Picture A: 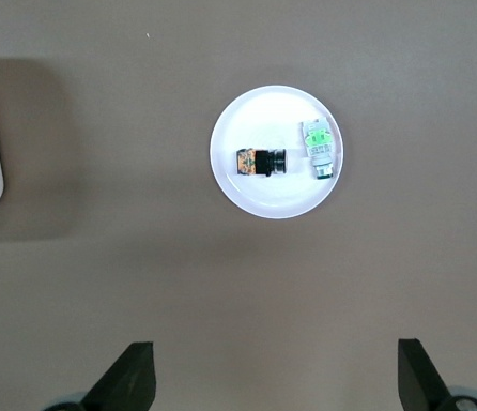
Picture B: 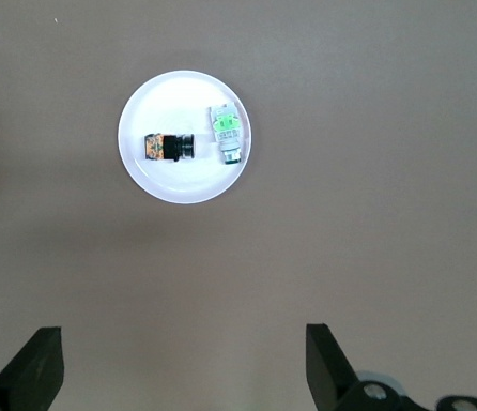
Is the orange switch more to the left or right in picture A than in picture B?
right

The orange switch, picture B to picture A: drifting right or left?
right

